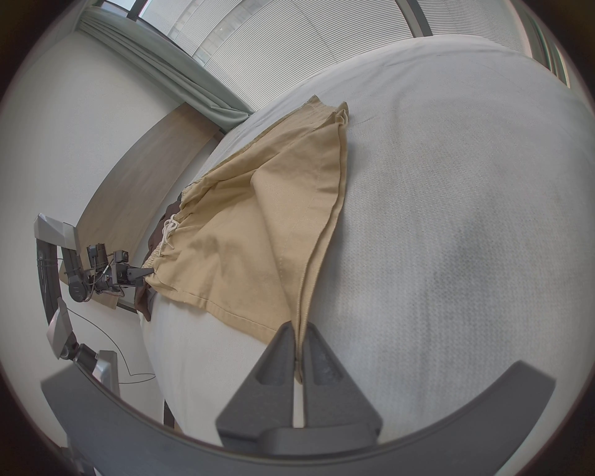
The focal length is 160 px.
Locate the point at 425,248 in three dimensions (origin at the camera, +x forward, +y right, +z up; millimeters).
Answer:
(75, 72, -5)

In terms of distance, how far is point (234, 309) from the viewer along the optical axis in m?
0.134

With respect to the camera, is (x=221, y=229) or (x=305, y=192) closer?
(x=305, y=192)

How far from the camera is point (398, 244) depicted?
0.086m

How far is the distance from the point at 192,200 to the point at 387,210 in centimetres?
33.4

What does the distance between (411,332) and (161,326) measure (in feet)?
1.365

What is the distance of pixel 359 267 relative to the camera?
9.5 cm

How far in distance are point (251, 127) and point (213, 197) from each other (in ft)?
1.676

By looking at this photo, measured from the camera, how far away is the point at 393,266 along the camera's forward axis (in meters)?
0.083

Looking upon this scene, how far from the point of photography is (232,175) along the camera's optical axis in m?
0.224

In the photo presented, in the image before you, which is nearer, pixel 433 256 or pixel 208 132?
pixel 433 256

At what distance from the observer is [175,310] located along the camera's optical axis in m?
0.229

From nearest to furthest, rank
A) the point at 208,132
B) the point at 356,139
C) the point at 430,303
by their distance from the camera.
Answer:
the point at 430,303
the point at 356,139
the point at 208,132

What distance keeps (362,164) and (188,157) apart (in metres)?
1.266

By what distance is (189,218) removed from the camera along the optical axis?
307mm

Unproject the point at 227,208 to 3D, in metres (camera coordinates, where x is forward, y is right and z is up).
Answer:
(0.235, -0.107, 0.047)

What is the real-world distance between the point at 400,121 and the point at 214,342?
30.6 cm

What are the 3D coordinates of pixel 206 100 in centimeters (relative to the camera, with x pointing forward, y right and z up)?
(84.5, -66.1, 100.6)

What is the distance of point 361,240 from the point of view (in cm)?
10.2

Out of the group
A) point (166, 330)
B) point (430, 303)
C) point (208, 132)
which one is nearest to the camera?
point (430, 303)

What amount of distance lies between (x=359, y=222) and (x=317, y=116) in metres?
0.237

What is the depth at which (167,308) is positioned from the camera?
260 millimetres

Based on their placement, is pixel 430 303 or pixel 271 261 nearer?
pixel 430 303
